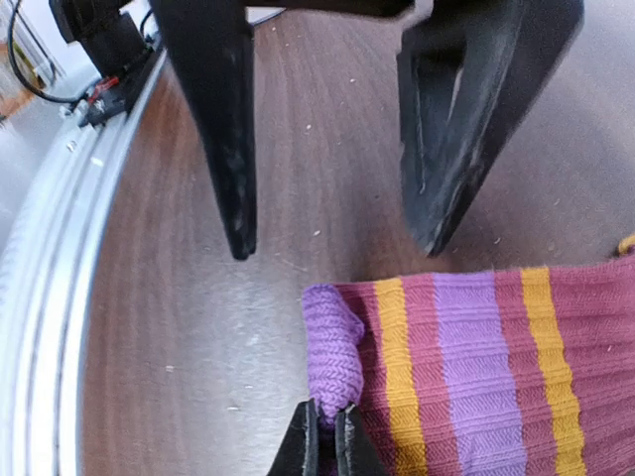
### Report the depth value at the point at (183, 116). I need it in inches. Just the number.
8.7

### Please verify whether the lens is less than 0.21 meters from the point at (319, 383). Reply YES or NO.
YES

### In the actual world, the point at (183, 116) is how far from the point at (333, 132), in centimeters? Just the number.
12.3

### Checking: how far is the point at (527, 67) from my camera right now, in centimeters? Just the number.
5.7

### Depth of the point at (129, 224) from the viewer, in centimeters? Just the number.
17.0

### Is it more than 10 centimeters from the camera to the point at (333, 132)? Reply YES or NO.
YES

